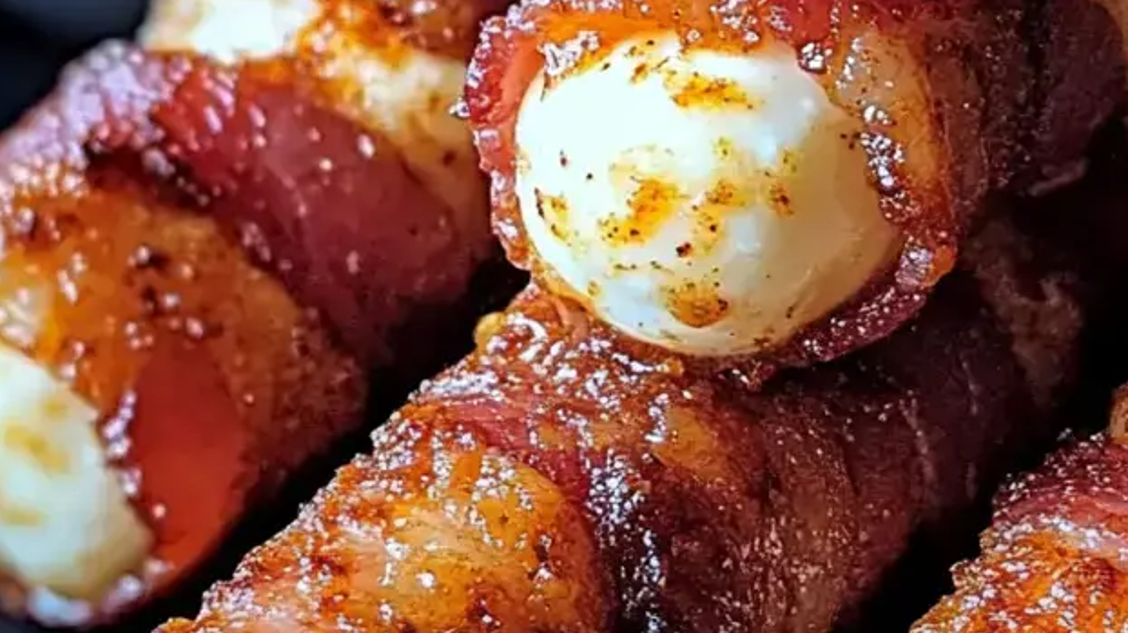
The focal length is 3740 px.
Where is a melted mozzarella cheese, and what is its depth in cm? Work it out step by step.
Location: (697, 194)
Opposite edges: (519, 136), (894, 253)
Size in pixels = √((894 - 519)² + (253 - 136)²) = 393 px
True size ≈ 2.4 cm
Depth = focal length × true size / size in pixels = 3740 × 2.4 / 393 = 22.8 cm
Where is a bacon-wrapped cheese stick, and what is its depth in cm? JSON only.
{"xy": [568, 597], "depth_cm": 23.2}
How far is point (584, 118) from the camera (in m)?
0.226
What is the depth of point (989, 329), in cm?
25.7
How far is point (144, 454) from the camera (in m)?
0.255
